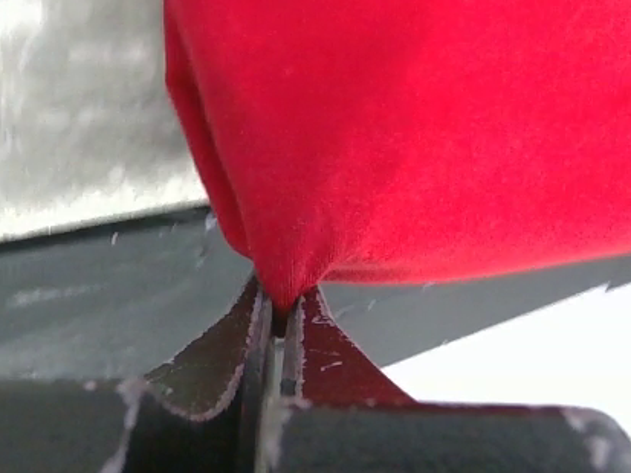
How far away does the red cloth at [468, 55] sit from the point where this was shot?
Looks like 18.0 centimetres.
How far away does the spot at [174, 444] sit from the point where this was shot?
Looks like 4.5 centimetres.
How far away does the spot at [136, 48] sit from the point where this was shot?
Looks like 16.3 centimetres.
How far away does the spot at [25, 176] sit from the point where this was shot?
Looks like 17.0 centimetres.
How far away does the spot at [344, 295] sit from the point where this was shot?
Looks like 26.6 centimetres.
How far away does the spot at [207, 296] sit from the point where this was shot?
Looks like 22.9 centimetres.
